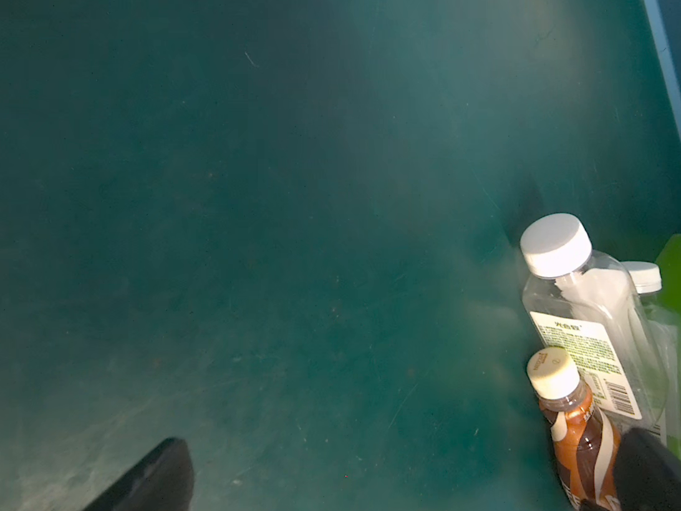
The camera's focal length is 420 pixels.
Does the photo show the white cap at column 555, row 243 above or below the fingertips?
above
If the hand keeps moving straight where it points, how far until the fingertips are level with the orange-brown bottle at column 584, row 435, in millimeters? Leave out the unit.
115
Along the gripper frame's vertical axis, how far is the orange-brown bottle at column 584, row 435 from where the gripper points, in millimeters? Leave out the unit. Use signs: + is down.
+155
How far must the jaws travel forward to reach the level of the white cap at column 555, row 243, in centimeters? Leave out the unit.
15
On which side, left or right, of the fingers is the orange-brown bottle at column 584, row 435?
right
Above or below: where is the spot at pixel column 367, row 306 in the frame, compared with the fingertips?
above
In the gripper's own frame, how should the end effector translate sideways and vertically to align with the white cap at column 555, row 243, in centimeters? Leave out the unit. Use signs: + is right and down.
[+10, +5]
